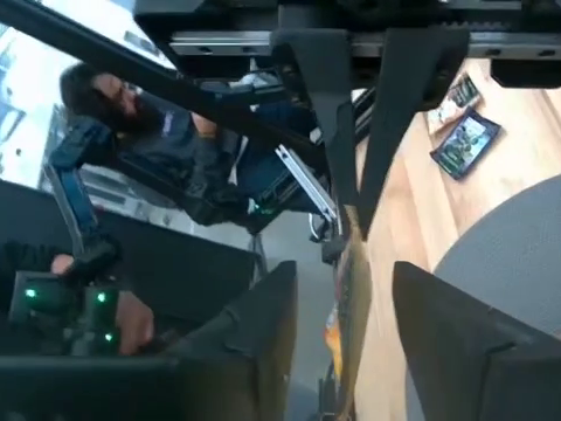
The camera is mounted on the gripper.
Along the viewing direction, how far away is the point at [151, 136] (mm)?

Around 1464 millimetres.

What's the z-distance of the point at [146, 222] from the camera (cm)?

The camera is 240.8 centimetres from the point at [146, 222].

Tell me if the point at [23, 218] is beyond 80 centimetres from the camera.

yes

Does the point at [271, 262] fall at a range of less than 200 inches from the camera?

yes

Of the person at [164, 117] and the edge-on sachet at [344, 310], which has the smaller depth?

That's the edge-on sachet.

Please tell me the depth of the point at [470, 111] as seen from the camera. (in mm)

Roughly 436 millimetres.

